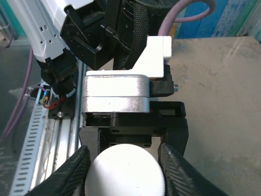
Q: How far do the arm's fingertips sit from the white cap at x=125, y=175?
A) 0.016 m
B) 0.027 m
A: A
